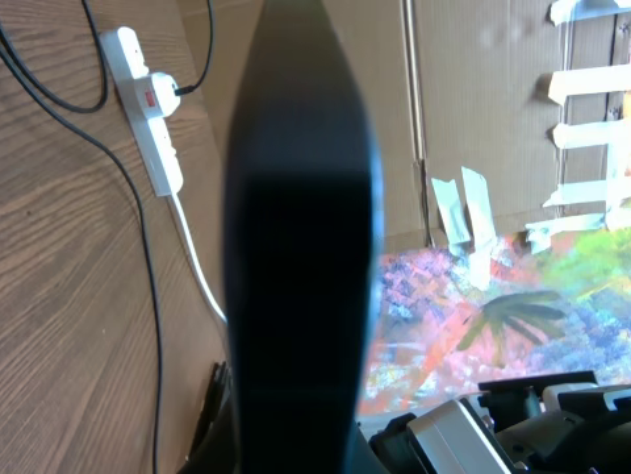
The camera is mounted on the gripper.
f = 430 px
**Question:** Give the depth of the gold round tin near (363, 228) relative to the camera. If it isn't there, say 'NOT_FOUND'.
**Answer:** NOT_FOUND

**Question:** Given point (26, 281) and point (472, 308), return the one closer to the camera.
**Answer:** Point (26, 281) is closer to the camera.

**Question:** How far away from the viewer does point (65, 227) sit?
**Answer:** It's 355mm away.

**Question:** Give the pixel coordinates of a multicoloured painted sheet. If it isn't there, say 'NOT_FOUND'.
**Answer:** (502, 316)

